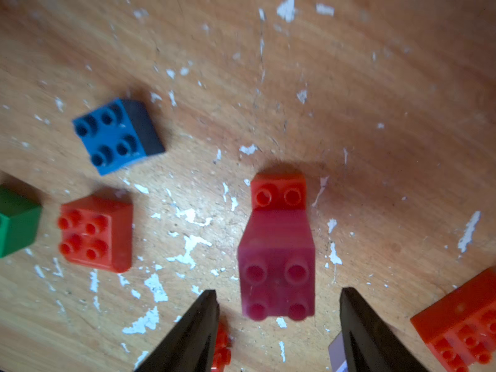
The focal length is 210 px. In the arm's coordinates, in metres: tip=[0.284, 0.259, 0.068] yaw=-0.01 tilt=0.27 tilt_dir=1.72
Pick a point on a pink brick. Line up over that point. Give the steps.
Pink brick: at (276, 257)
Going straight down, the gripper lands at: (280, 300)
Error right in the image ≈ -0.001 m
Error up in the image ≈ 0.025 m
Image right, in the arm's axes = (cos(yaw), sin(yaw)) = (cos(-0.01), sin(-0.01)) = (1.000, -0.010)
Image up, in the arm's axes = (-sin(yaw), cos(yaw)) = (0.010, 1.000)
Move = error right · image right + error up · image up = -0.001 · (1.000, -0.010) + 0.025 · (0.010, 1.000) = (-0.001, 0.025) m
Goal = tip + move = (0.284, 0.259) + (-0.001, 0.025) = (0.283, 0.284) m
Distance to move = √((-0.001)² + 0.025²) = 0.025 m
Already lined up (within 0.02 m)? 0.025 ≥ 0.02, so no
